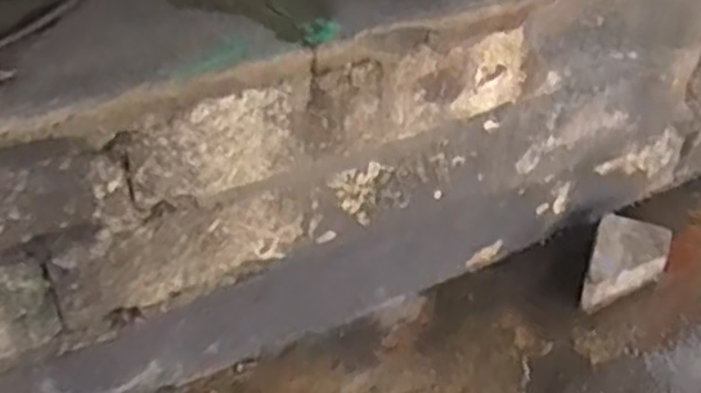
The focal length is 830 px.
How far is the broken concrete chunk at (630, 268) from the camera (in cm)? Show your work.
Edges: (615, 213), (590, 313)
Real size ≈ 20.8 cm
Size in pixels = √((615 - 590)² + (313 - 213)²) = 103 px
Depth = focal length · real size / size in pixels = 830 · 20.8 / 103 = 167.6 cm
